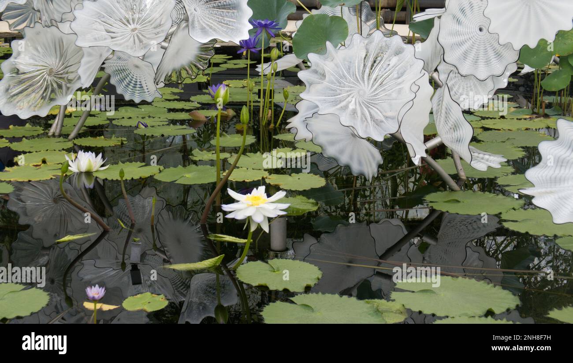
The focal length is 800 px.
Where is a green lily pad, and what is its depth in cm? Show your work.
Location: (454, 298)
Edge pixels: (391, 294), (519, 300)
Apparent span = sqrt((519 - 391)^2 + (300 - 294)^2) = 128 px
Physical span: about 29.0 cm
Distance from the camera = focal length * physical span / apparent span = 800 * 29.0 / 128 = 181.2 cm
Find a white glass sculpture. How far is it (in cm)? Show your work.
Location: (364, 83)
Edge pixels: (301, 94), (426, 74)
Apparent span = sqrt((426 - 301)^2 + (94 - 74)^2) = 127 px
Physical span: about 36.2 cm
Distance from the camera = focal length * physical span / apparent span = 800 * 36.2 / 127 = 228.0 cm
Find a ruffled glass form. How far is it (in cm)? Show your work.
Location: (184, 57)
Edge pixels: (159, 83), (213, 39)
Apparent span = sqrt((213 - 159)^2 + (83 - 39)^2) = 70 px
Physical span: about 23.7 cm
Distance from the camera = focal length * physical span / apparent span = 800 * 23.7 / 70 = 270.9 cm
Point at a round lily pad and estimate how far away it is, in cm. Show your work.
Location: (145, 302)
Edge pixels: (121, 304), (168, 301)
Apparent span = sqrt((168 - 121)^2 + (304 - 301)^2) = 47 px
Physical span: about 10.5 cm
Distance from the camera = focal length * physical span / apparent span = 800 * 10.5 / 47 = 178.7 cm
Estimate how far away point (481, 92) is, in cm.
247.8
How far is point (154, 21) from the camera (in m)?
2.410
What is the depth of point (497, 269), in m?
1.970
